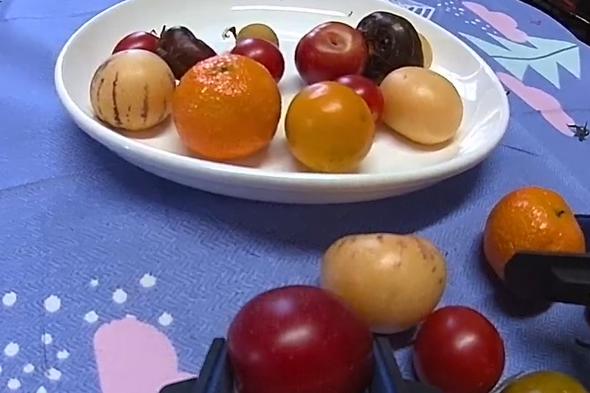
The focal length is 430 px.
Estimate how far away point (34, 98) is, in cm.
21.3
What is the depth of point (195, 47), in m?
0.193
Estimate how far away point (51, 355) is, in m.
0.123
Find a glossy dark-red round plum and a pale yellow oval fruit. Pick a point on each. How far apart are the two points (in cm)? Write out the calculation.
Glossy dark-red round plum: at (300, 357), depth ~ 9.7 cm
Pale yellow oval fruit: at (384, 280), depth ~ 12.4 cm
Offset in the image plane ~ 2.9 cm
Depth offset = 12.4 - 9.7 = 2.7 cm
Total distance = sqrt(offset in the image plane**2 + depth offset**2) = sqrt(2.9**2 + 2.7**2) = 4.0 cm
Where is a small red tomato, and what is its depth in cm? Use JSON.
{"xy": [459, 353], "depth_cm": 11.8}
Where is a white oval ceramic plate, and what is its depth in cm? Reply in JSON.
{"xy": [485, 146], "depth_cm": 16.7}
